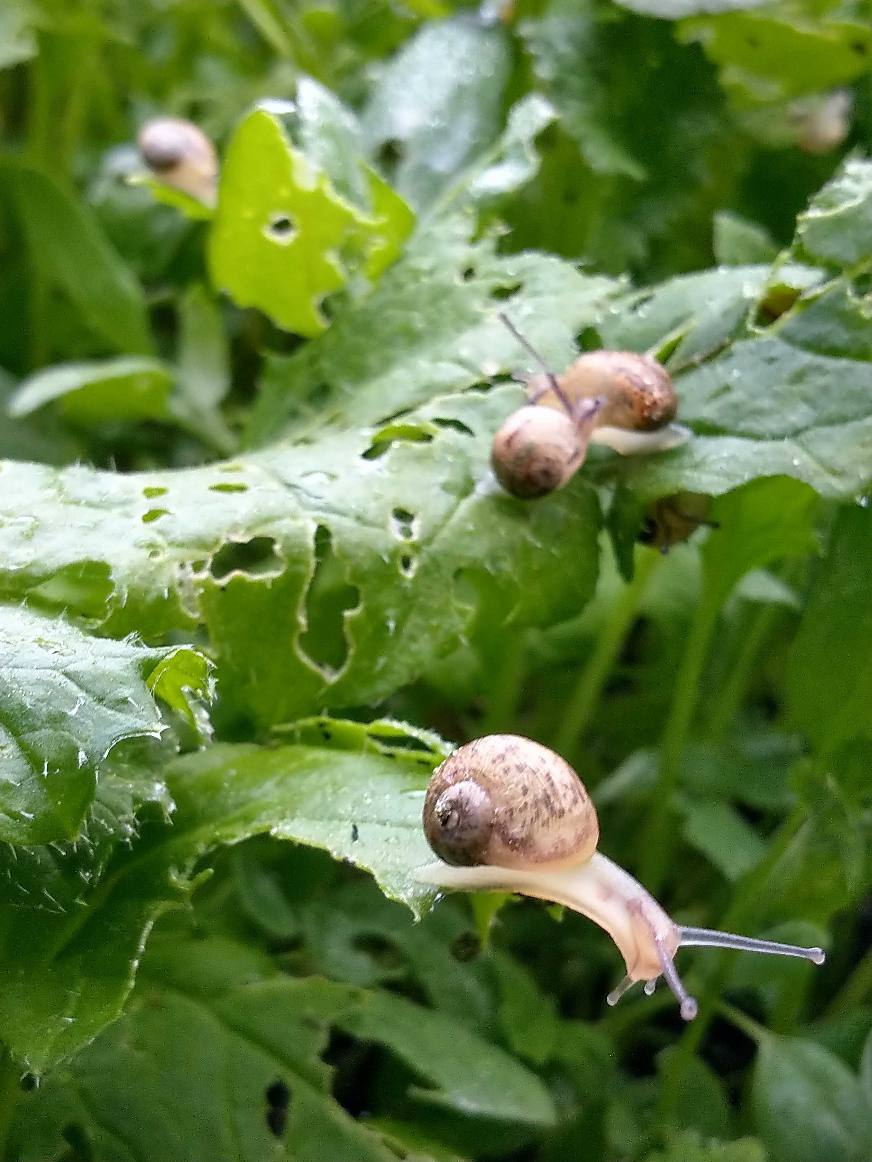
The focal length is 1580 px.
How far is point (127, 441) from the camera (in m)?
0.20
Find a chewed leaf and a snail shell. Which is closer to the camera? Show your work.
Chewed leaf: pixel (300, 213), depth ≈ 15.2 cm
Snail shell: pixel (509, 807), depth ≈ 11.6 cm
Comparison: 11.6 < 15.2
Answer: snail shell
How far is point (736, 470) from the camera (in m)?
0.13
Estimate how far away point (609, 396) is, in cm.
13.5
